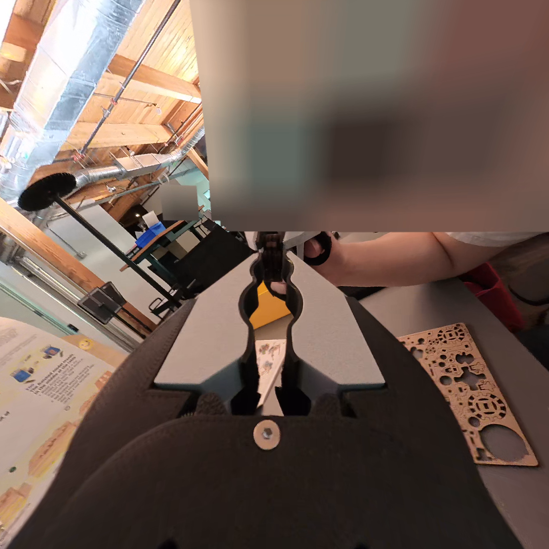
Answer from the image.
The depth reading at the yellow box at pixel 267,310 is 64 centimetres.
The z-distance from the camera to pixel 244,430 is 5 centimetres.
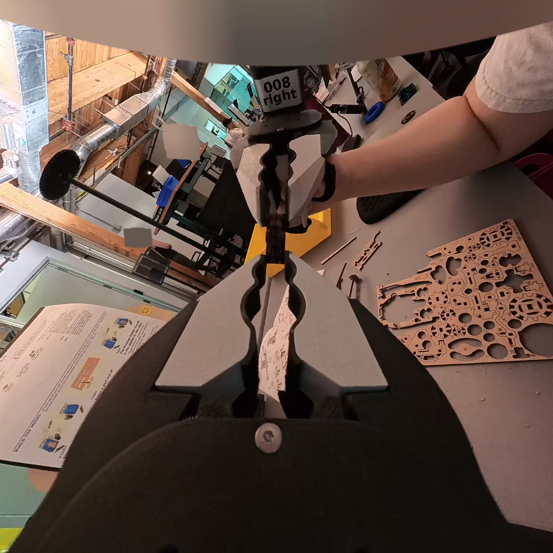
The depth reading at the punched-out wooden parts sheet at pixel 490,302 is 26 centimetres.
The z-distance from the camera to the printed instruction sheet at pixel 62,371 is 45 centimetres.
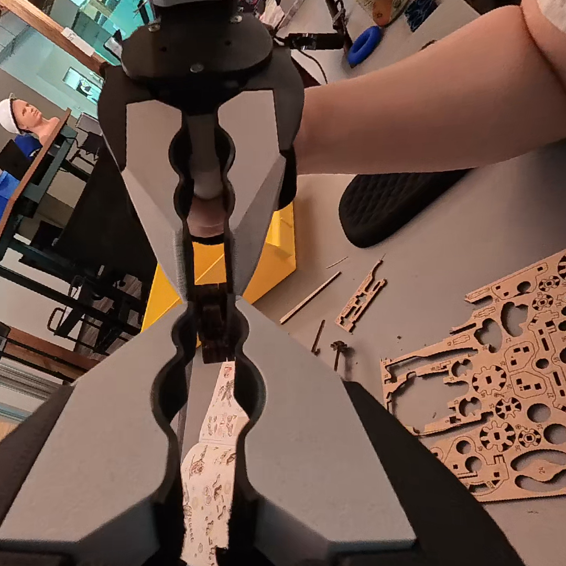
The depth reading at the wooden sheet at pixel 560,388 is 30 centimetres.
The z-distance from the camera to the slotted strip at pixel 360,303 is 48 centimetres.
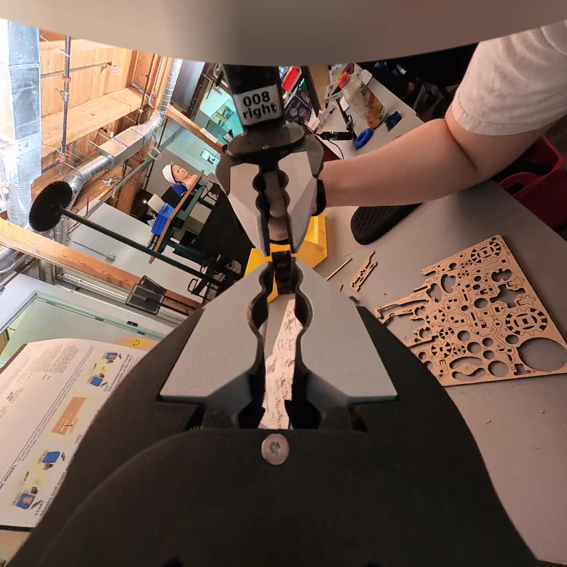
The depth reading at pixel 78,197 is 462 centimetres.
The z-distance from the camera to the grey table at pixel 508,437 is 21 centimetres.
